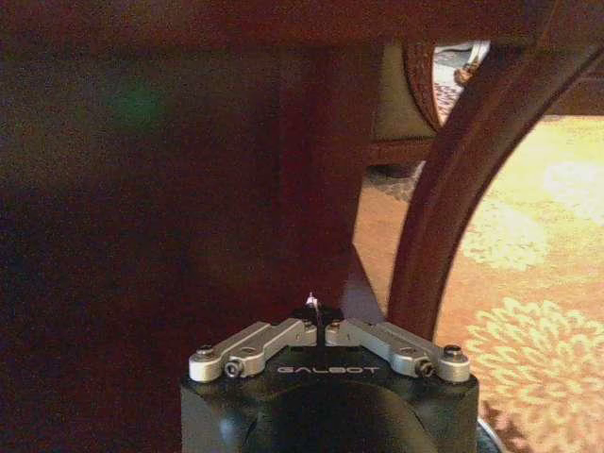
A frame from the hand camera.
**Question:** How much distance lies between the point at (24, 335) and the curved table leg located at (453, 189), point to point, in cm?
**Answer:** 83.4

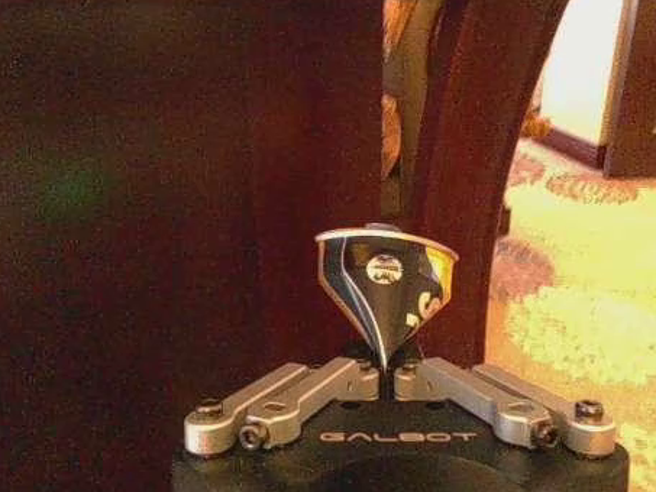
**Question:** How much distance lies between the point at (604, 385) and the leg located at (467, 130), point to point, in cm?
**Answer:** 78.4

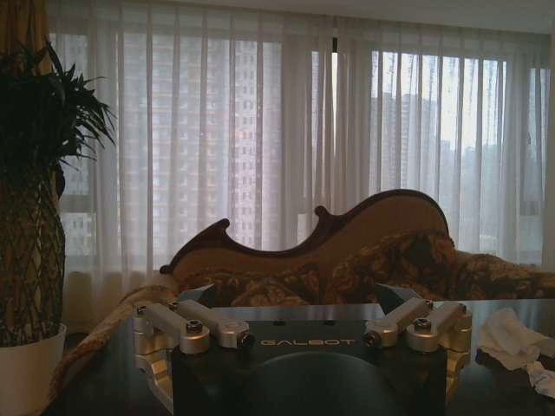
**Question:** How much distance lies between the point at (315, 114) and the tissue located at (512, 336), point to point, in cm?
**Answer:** 224.1

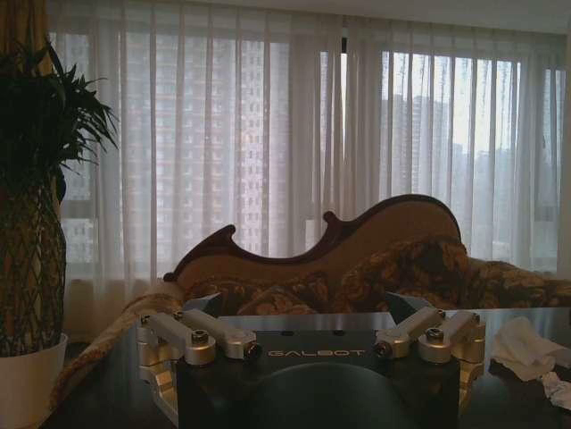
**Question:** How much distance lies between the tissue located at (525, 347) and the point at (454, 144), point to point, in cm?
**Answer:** 252.0

